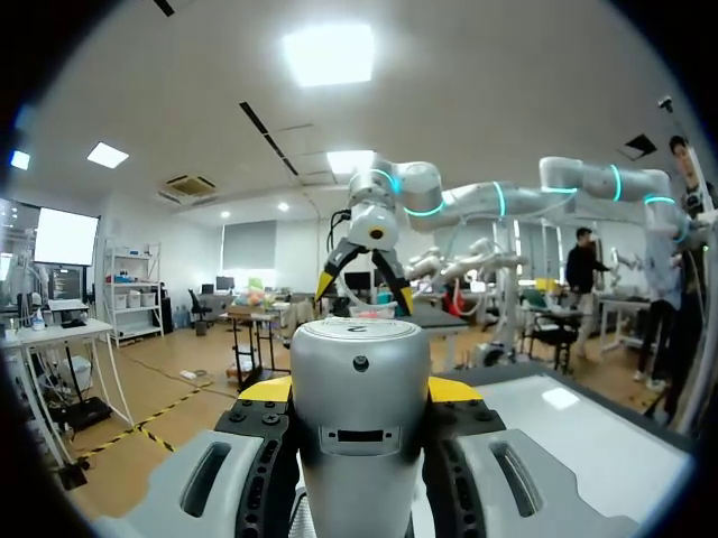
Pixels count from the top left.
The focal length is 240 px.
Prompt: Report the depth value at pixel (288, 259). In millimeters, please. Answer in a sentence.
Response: In this image, the depth of pixel (288, 259) is roughly 4642 millimeters.

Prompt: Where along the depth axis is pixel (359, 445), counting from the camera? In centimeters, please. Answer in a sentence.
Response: Looking through the camera, pixel (359, 445) is about 6.6 centimeters away.

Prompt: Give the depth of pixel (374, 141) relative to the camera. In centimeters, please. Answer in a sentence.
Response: Pixel (374, 141) lies at roughly 249.6 centimeters from the camera.

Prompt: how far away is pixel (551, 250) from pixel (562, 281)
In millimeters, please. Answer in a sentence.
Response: The actual distance between pixel (562, 281) and pixel (551, 250) is close to 690 millimeters.

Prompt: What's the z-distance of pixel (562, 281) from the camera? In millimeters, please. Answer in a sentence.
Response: Pixel (562, 281) appears at a camera distance of 3577 millimeters.

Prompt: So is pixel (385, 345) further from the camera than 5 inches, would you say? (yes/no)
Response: No

